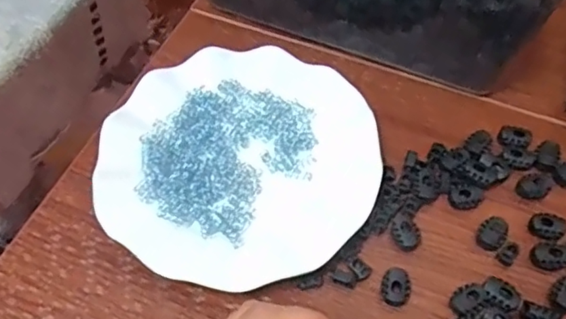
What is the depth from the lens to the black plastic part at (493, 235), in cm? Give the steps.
Edge pixels: (492, 216), (492, 251)
True span across the line of sight: about 2.3 cm
Span in the image = 251 - 216 = 35 px
Focal length: about 540 px
Distance from the camera = focal length * true span / span in the image = 540 * 2.3 / 35 = 35.5 cm
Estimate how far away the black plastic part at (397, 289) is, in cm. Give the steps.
Edge pixels: (395, 267), (395, 306)
True span across the line of sight: about 2.5 cm
Span in the image = 306 - 267 = 39 px
Distance from the camera = focal length * true span / span in the image = 540 * 2.5 / 39 = 34.6 cm
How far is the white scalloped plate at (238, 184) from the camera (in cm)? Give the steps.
Edge pixels: (92, 173), (383, 171)
True span across the line of sight: about 19.8 cm
Span in the image = sqrt((383 - 92)^2 + (173 - 171)^2) = 291 px
Distance from the camera = focal length * true span / span in the image = 540 * 19.8 / 291 = 36.7 cm
